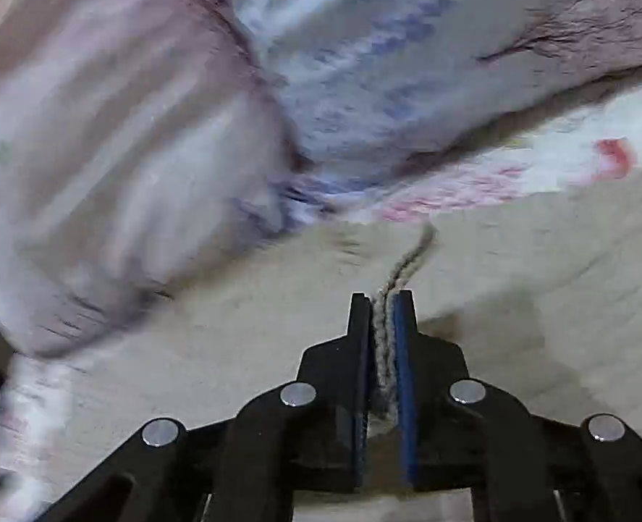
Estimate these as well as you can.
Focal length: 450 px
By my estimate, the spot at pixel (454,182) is 27.2 centimeters from the camera.
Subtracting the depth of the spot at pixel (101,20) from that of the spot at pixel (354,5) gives -4.0 centimeters.
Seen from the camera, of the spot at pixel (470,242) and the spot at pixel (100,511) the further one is the spot at pixel (470,242).
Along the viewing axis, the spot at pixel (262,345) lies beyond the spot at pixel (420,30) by 5.8 centimeters.
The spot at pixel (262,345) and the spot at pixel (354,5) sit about 21.4 centimeters from each other.
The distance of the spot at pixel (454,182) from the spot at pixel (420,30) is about 9.9 centimeters.
